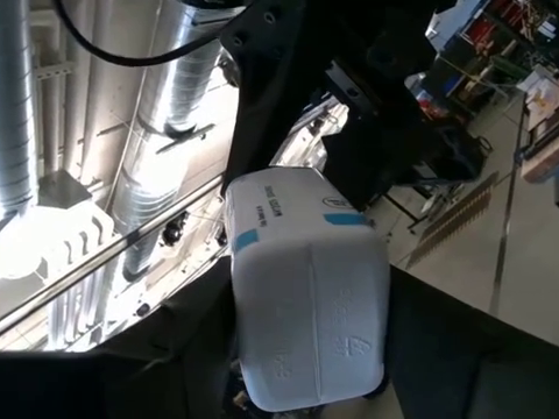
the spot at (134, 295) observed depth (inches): 169.3
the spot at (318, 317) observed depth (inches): 3.4
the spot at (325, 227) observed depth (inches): 3.4
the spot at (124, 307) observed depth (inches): 168.6
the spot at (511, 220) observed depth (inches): 127.7
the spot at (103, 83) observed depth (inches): 101.4
